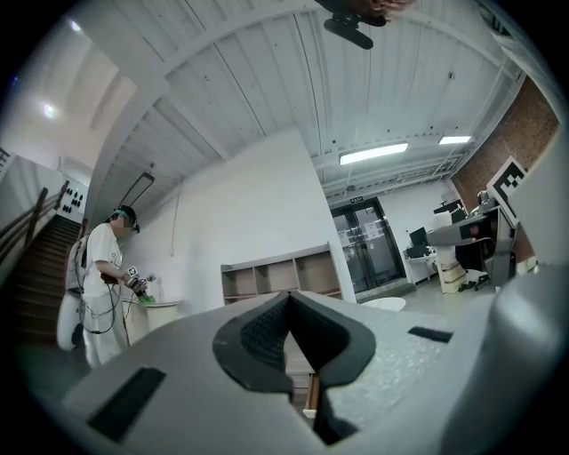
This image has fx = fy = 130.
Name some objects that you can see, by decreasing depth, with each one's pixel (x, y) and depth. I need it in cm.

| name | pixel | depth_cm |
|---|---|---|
| black glass door | [371, 251] | 319.5 |
| ceiling light | [345, 159] | 169.3 |
| white round stool | [388, 303] | 98.1 |
| wooden cubby shelf | [314, 269] | 95.6 |

